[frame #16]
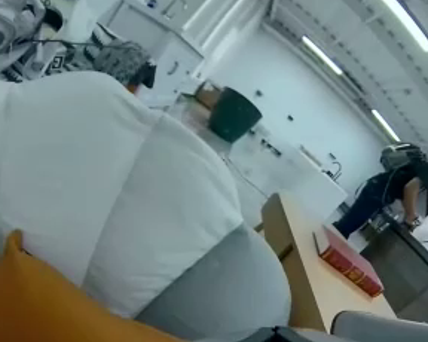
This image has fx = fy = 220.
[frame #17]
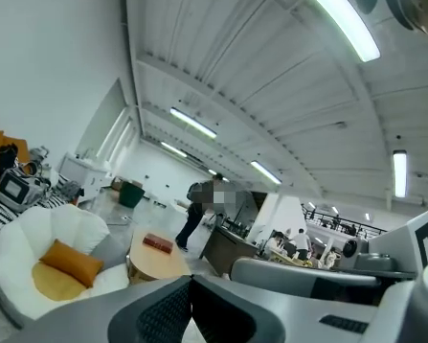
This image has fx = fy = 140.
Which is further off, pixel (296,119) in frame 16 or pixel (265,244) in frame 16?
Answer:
Pixel (296,119) in frame 16.
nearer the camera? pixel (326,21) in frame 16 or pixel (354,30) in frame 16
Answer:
Pixel (354,30) in frame 16.
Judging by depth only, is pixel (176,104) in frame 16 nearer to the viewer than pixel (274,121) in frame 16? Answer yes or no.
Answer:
Yes.
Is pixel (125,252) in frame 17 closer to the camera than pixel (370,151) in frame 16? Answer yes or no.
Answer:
Yes.
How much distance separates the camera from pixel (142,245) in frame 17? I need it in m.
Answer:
1.02 meters.
